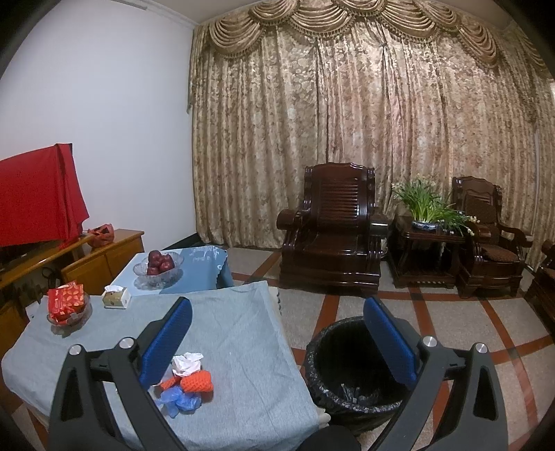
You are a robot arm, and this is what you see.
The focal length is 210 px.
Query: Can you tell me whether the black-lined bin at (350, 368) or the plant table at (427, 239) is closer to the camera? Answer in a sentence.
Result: Checking the black-lined bin at (350, 368) against the plant table at (427, 239), the one with less depth is the black-lined bin.
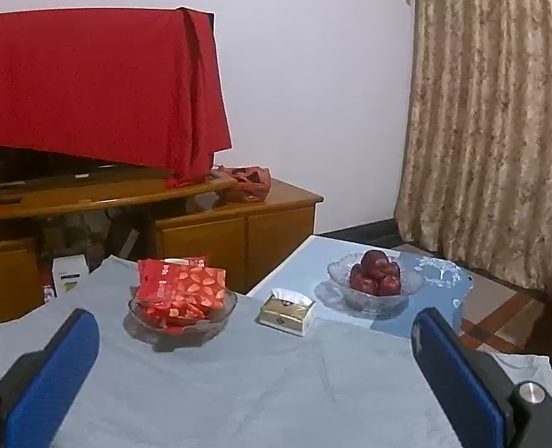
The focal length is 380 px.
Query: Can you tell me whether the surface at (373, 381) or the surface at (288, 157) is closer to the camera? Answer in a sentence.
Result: Checking the surface at (373, 381) against the surface at (288, 157), the one with less depth is the surface at (373, 381).
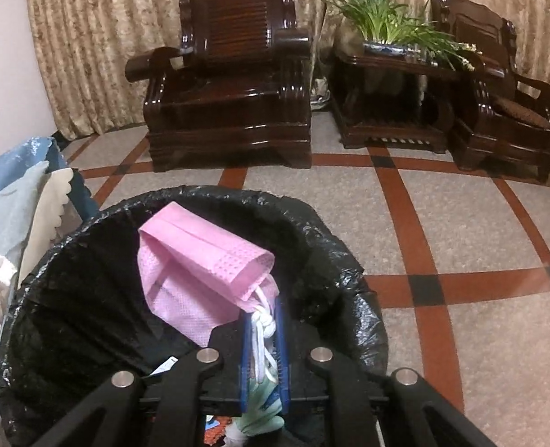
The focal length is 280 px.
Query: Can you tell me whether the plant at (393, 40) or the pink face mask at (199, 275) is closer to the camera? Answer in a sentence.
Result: Checking the plant at (393, 40) against the pink face mask at (199, 275), the one with less depth is the pink face mask.
